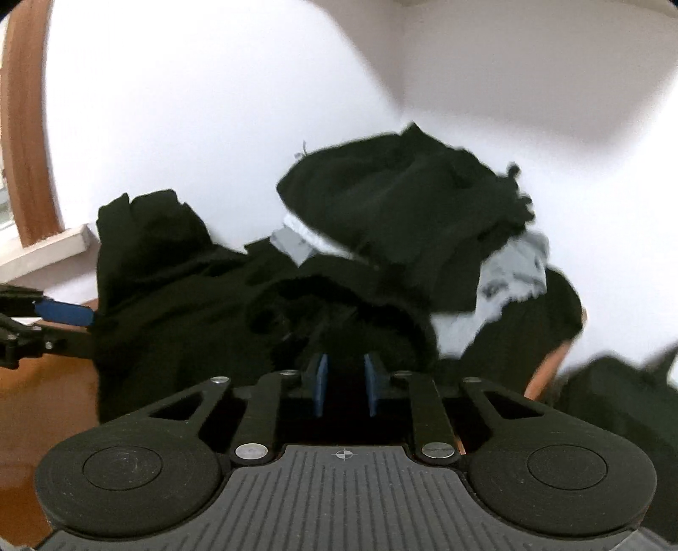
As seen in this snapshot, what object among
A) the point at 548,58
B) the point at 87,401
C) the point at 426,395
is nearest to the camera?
the point at 426,395

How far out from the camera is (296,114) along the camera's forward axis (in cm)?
43.9

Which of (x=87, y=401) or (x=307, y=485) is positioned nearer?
(x=307, y=485)

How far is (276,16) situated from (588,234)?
563 millimetres

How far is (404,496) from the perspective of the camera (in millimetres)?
45

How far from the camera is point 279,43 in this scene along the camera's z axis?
1.200 ft

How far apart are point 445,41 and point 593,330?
0.538m

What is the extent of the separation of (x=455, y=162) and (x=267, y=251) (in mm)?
299

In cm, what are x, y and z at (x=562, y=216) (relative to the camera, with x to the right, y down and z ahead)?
(32.3, -10.0, 38.5)

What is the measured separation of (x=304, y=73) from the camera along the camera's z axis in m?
0.411

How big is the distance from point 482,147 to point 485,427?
1.649 ft

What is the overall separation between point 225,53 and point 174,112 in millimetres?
111

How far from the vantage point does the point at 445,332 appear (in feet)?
0.905

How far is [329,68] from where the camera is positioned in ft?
1.407

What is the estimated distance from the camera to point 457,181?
367mm

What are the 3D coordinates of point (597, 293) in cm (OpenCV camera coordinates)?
(38.3, 1.4, 37.2)

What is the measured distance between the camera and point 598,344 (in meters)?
0.385

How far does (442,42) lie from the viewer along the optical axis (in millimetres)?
410

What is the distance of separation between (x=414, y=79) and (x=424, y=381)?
581mm

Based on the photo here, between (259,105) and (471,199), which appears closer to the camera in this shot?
(471,199)

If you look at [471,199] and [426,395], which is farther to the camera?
[471,199]

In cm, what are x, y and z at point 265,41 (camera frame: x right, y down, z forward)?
(-11.9, -35.5, 35.3)

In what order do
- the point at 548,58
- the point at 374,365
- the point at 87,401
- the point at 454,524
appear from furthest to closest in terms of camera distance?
1. the point at 548,58
2. the point at 87,401
3. the point at 374,365
4. the point at 454,524
